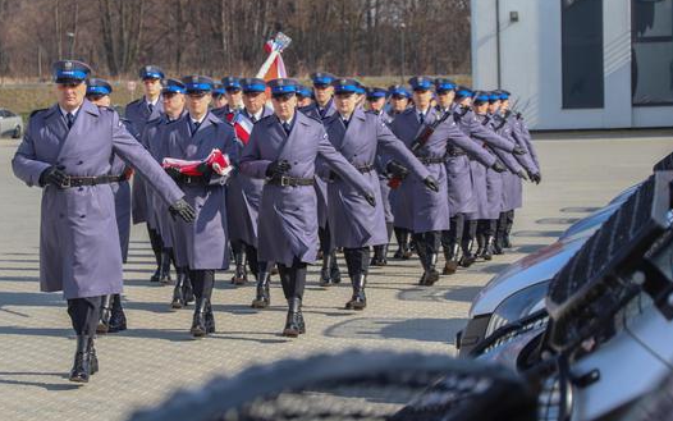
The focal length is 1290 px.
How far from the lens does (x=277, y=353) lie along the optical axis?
850cm

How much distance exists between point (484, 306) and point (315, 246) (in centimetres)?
404

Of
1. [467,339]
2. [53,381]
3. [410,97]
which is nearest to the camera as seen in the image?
[467,339]

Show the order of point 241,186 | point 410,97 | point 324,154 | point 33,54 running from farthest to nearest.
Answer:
1. point 33,54
2. point 410,97
3. point 241,186
4. point 324,154

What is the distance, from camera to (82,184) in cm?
790

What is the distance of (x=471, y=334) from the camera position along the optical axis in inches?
220

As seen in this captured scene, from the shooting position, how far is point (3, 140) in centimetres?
4890

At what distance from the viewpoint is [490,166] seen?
12407 mm

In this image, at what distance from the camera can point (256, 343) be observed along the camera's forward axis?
8974mm

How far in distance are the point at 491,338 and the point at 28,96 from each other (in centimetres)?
6355

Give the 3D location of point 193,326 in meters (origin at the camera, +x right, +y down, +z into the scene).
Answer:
(-1.02, 0.83, 9.18)

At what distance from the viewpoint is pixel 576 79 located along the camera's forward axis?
39.7 m

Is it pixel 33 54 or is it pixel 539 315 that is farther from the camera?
pixel 33 54

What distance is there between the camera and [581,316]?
2.30 m

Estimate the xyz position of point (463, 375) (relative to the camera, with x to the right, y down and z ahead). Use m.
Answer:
(0.19, 0.24, 1.90)

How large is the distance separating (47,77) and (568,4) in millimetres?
42281

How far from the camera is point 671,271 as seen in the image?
212 cm

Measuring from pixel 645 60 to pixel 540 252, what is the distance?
115 feet

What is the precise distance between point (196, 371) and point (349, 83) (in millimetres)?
3907

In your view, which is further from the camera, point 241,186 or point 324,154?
point 241,186

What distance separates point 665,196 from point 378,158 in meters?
10.6

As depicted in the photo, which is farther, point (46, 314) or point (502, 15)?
point (502, 15)

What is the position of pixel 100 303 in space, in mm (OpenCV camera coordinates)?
(-1467, 580, 8007)
